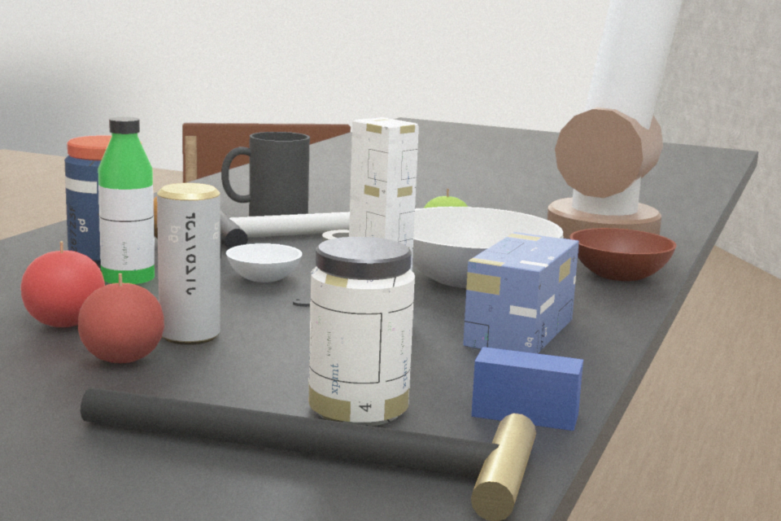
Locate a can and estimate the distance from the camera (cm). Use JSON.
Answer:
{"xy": [189, 262], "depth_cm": 94.7}

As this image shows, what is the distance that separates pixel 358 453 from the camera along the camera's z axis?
29.37 inches

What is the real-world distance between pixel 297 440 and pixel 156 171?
5965 mm

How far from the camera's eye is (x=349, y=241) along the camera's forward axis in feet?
2.725

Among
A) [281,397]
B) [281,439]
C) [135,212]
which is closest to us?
[281,439]

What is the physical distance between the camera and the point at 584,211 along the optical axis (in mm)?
1393

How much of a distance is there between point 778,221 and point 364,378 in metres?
4.332

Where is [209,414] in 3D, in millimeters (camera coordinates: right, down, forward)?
(-125, 107, 771)

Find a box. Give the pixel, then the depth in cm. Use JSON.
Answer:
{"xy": [520, 292], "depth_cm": 96.1}

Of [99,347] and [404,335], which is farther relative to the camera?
[99,347]

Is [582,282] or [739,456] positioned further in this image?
[739,456]

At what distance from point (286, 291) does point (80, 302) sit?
23.1 cm

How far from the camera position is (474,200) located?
1601 mm

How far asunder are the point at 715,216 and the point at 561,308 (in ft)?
2.016

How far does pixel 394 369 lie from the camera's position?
809 mm

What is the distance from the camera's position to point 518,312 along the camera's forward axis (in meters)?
0.966

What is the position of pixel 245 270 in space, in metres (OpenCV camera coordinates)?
(-0.149, 0.010, 1.145)

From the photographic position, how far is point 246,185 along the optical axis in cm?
164.4

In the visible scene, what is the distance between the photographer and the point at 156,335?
910 mm
